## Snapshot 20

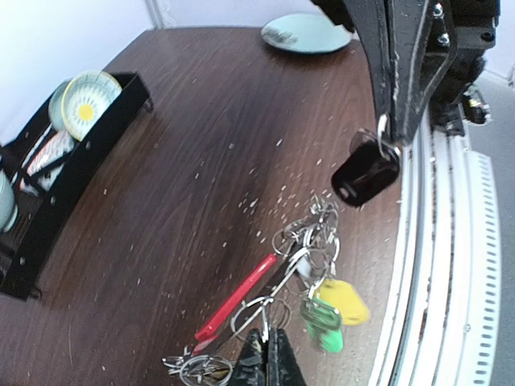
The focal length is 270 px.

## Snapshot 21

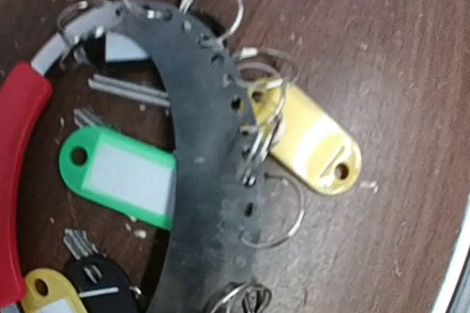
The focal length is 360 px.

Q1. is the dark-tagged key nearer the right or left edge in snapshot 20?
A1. Right

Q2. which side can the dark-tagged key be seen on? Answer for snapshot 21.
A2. Left

